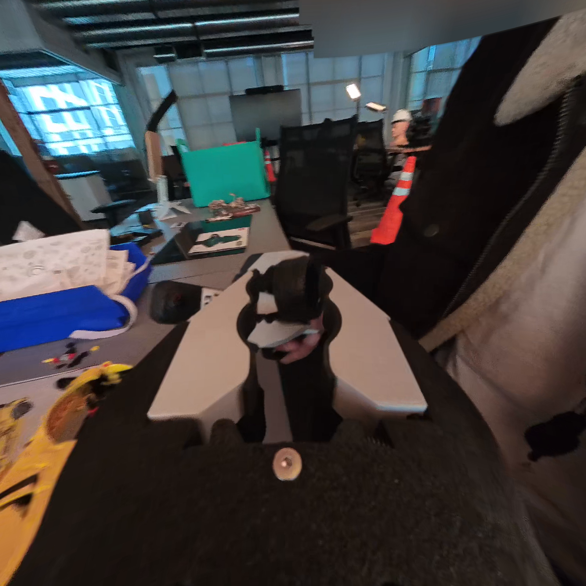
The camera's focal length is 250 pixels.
How far away from the viewer does the point at [513, 332] sit? Answer in feet. Answer in JSON. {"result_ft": 0.7}
Which has more distance from the camera: the point at [572, 363] or the point at [105, 7]? Answer in JSON. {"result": "point at [105, 7]"}
How far off is the point at [78, 142] from whoever took this picture? Answer in feet. Answer in JSON. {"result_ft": 16.4}
Depth of the point at [22, 350] from the viewer? Answer in feet. Answer in JSON. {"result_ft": 1.5}
Depth to the point at [95, 202], please. Answer in feet. Answer in JSON. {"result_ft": 13.9}
In this picture, how far from the camera is the point at [284, 214]? Answer in feet. Answer in JSON. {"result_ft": 4.2}
